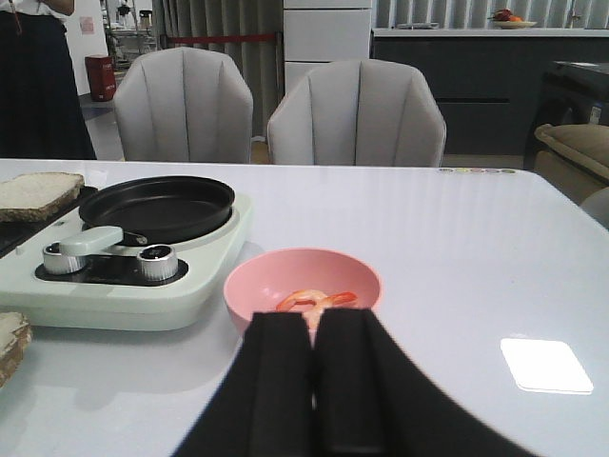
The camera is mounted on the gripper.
Depth estimate for the point at x=275, y=124, please. Report lengths in metres. No need to be exact. -> Around 1.3 m
Between the point at x=587, y=216 and the point at x=13, y=104, how much farther out is the latter in metres? No need to be exact. -> Around 1.4 m
Tell me the distance from the viewpoint to the point at x=514, y=331. Report lengths in metres. No need to be exact. -> Around 0.4 m
What's the camera's distance to the point at x=364, y=143 in metres? No need to be exact. -> Around 1.3 m
